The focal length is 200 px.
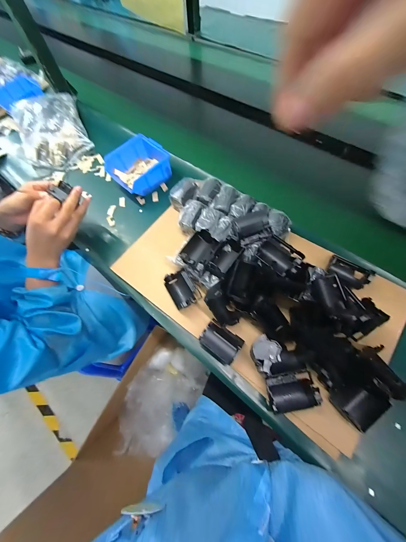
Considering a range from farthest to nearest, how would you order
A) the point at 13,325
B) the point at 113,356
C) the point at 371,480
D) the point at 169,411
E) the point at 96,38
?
the point at 96,38 > the point at 169,411 > the point at 113,356 > the point at 13,325 > the point at 371,480

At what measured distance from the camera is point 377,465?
0.29 m

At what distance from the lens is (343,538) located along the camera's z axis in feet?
0.51

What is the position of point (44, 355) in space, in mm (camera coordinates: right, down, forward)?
(-320, 171, 405)

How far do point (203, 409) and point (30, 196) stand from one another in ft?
2.01

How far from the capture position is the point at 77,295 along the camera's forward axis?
0.53 meters

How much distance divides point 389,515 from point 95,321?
65.9 centimetres

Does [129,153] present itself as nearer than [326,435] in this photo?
No

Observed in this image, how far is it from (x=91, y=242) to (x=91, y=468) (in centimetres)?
75.2

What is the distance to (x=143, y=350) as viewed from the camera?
845 millimetres

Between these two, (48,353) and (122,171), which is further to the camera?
(122,171)

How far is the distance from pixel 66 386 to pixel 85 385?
10.2 cm

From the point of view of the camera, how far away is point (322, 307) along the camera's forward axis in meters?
0.34

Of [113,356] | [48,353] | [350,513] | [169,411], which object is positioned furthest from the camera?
[169,411]

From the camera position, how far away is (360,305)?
353 mm

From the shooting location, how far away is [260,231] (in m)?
0.38

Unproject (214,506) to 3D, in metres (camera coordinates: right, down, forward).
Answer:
(0.011, 0.224, 0.191)

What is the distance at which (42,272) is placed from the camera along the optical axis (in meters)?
0.40

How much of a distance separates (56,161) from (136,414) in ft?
3.17

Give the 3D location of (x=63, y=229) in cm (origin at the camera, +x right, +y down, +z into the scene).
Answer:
(-27.3, -8.2, 39.2)

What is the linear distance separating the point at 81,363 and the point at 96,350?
53 millimetres

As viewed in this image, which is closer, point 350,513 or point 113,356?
point 350,513

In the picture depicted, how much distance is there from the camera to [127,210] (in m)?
0.52
